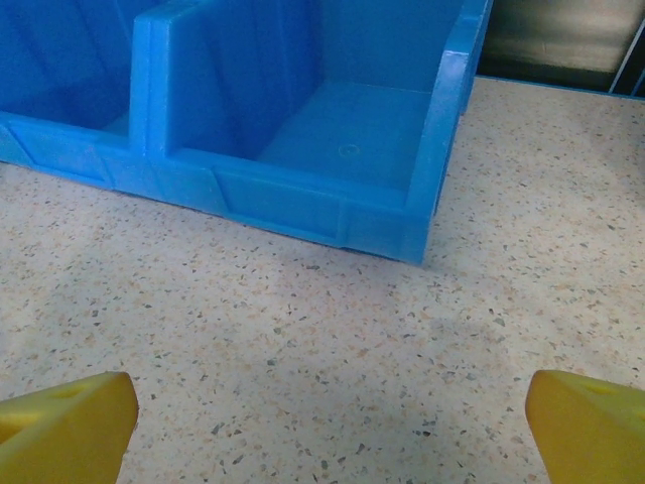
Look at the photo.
distance camera pixel (x=61, y=391)
Report lengths in cm.
Answer: 8.0 cm
In terms of distance to the camera, which is greater: pixel (x=413, y=50) or pixel (x=23, y=354)?
Answer: pixel (x=413, y=50)
What distance is there between pixel (x=61, y=391) and pixel (x=481, y=345)? Report lengths in cm.
Answer: 16.8 cm
Depth to pixel (x=73, y=245), please. Report lengths in cm.
Answer: 24.7 cm
